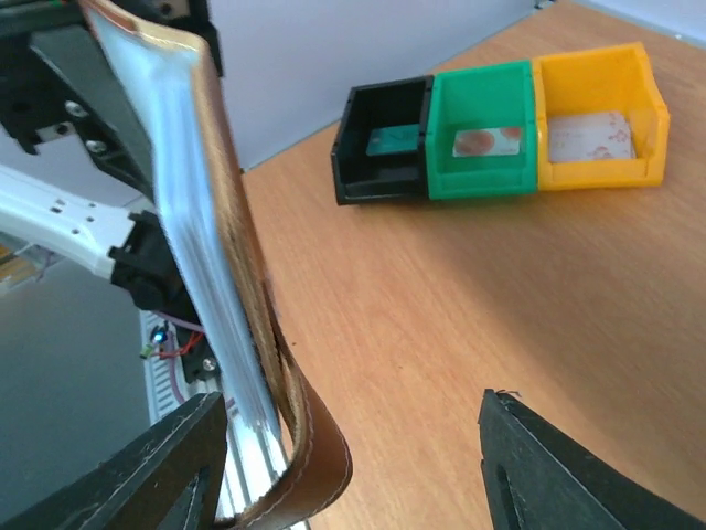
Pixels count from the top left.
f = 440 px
1. Is the gap between the camera and the spot at 506,369 smaller than 70 centimetres?
yes
2. Tell me how far into the scene the spot at 560,94 sits, measured from the camera.
54.8 centimetres
3. which of the spot at 107,150 and the spot at 266,193 does the camera see from farther away
the spot at 266,193
4. Guess how far the spot at 409,488 is from the lens.
37.1 centimetres
